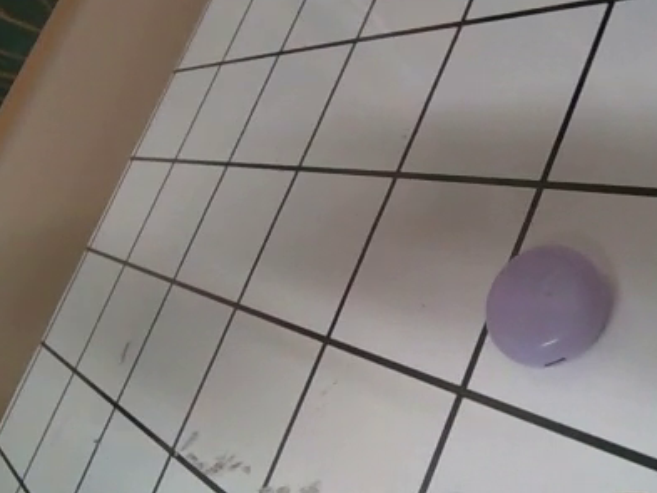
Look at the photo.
how far away is the rounded lilac case at pixel [549, 306] from the camera in this shot
Options: 0.24 m | 0.12 m
0.24 m
Tell me how much more distant the spot at pixel [345, 79] is than the spot at pixel [408, 99].
Options: 0.16 m | 0.04 m | 0.06 m | 0.10 m
0.06 m
Quick one: depth of the spot at pixel [151, 403]?
Options: 0.77 m | 0.47 m
0.47 m
Please estimate how far the rounded lilac case at pixel [549, 306] lies from the spot at pixel [529, 274].
0.02 m
